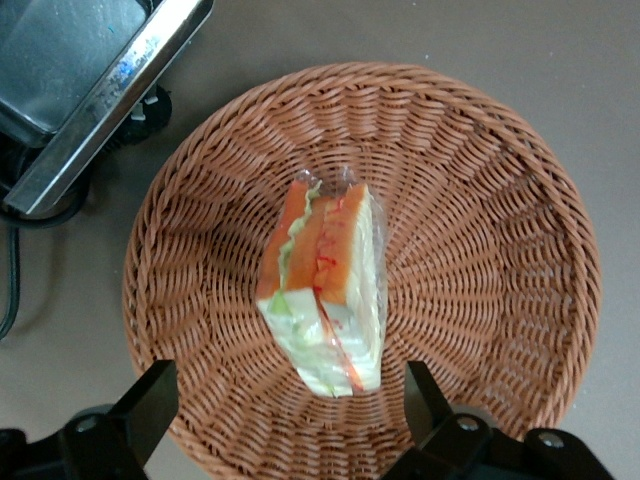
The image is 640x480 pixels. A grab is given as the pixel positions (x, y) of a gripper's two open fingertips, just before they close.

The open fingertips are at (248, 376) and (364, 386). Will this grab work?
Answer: No

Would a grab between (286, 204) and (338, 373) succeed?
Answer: No

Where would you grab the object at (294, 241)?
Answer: [[239, 310], [388, 328]]

